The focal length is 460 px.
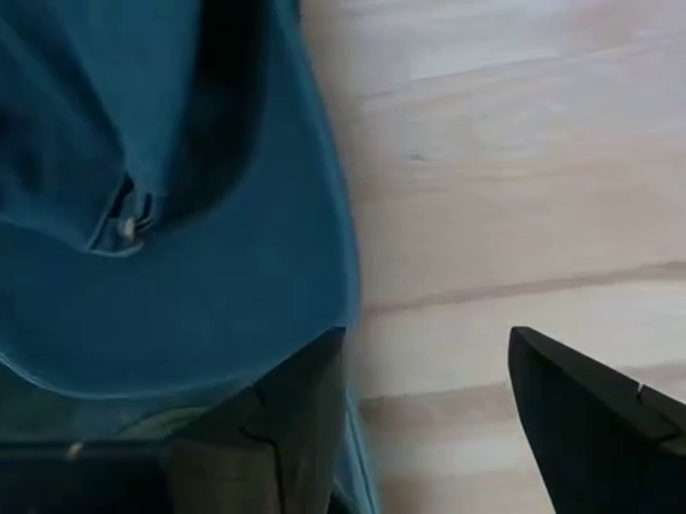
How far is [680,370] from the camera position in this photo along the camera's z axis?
19.4 cm

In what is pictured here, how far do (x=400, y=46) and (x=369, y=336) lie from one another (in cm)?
12.8

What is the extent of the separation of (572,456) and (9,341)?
0.691 ft

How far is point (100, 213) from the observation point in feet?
0.599

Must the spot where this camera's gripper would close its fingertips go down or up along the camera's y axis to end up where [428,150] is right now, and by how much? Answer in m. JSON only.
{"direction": "up", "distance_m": 0.066}

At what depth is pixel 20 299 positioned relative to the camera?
0.195m

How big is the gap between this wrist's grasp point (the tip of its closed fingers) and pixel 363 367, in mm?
118

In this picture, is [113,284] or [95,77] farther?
[113,284]

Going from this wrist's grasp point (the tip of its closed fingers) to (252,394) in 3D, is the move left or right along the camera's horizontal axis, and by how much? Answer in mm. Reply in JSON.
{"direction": "left", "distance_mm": 34}

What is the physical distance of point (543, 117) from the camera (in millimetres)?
185

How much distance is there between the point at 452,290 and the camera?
20.6 centimetres

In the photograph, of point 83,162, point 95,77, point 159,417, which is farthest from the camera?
point 159,417

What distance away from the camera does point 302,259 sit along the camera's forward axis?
0.652 ft

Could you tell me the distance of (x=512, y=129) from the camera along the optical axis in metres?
0.188

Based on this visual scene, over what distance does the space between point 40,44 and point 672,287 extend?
264 mm

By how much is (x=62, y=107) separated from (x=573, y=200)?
0.202m

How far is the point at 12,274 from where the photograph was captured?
0.634 feet

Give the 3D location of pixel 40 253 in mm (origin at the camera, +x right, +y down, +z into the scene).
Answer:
(-119, -1, 194)

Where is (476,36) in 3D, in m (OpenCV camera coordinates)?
(0.054, -0.090, 0.184)

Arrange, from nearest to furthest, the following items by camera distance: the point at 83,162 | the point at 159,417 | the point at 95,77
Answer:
1. the point at 95,77
2. the point at 83,162
3. the point at 159,417

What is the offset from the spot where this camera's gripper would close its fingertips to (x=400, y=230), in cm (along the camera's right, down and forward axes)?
(0.6, -3.2, 9.7)

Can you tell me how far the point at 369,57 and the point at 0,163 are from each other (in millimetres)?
145

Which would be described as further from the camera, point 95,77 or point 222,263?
point 222,263

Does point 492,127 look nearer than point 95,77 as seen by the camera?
No

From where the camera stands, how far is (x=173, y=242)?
19.7 cm

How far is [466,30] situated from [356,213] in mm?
88

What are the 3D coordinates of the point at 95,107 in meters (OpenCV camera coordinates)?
(-0.088, -0.054, 0.174)
